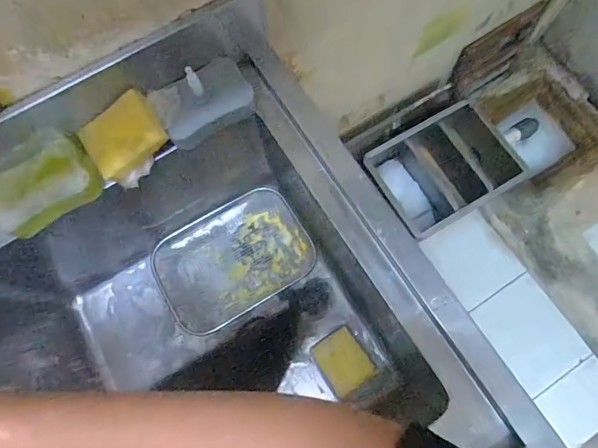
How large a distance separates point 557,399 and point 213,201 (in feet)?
4.252

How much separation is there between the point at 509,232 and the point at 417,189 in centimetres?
37.6

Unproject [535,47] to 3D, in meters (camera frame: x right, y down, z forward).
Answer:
(0.779, -0.582, 1.332)

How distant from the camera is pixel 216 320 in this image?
2.740 ft

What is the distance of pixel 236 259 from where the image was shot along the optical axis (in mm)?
876

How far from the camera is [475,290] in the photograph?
1.570 metres

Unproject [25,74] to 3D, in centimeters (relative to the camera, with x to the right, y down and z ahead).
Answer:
(-32.6, -17.9, 50.5)

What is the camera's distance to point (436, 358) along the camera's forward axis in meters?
0.526

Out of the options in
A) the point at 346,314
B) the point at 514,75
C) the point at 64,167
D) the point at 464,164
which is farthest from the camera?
the point at 514,75

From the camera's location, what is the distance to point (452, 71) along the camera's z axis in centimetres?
122.0

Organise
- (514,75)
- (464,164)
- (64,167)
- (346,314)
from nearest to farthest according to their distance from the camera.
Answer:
(64,167) → (346,314) → (464,164) → (514,75)

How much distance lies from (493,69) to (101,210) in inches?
49.01

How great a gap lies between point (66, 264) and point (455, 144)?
3.423 ft

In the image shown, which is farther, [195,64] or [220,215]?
[220,215]

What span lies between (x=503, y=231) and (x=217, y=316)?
101.9 cm

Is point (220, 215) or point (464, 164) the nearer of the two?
point (220, 215)

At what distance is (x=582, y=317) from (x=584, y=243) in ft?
0.814

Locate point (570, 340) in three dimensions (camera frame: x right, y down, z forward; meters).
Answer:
(0.857, 0.368, 1.302)

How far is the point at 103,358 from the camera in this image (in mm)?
839

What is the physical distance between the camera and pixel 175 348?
0.846 metres

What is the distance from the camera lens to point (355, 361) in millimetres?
773

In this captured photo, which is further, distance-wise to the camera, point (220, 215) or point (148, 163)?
point (220, 215)

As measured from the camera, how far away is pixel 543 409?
138.7 cm
